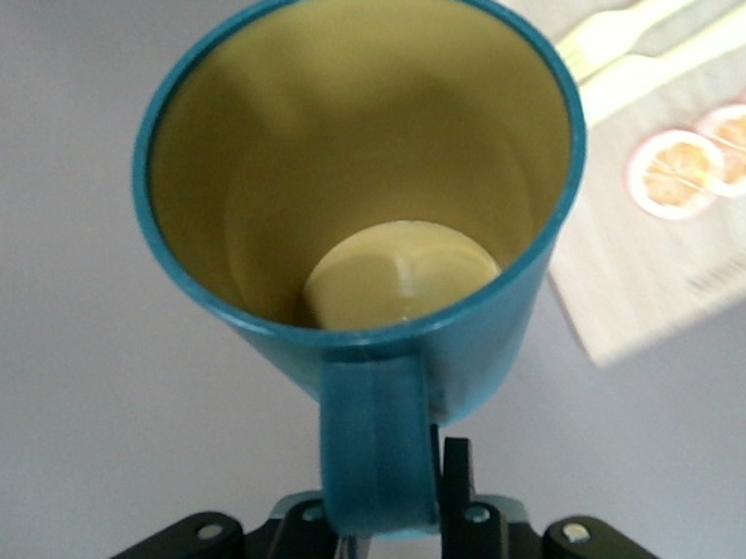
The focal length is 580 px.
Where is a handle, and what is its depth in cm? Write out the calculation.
Pixel: (378, 477)
Edges: (368, 362), (383, 532)
Apparent size = sqrt((383 - 368)^2 + (532 - 362)^2) = 171 px
Physical size: about 2.8 cm
Distance = focal length * physical size / apparent size = 580 * 2.8 / 171 = 9.5 cm
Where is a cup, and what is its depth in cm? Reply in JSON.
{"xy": [358, 158], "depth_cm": 15.8}
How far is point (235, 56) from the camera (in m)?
0.119
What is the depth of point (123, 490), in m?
0.426
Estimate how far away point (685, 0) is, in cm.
34.0
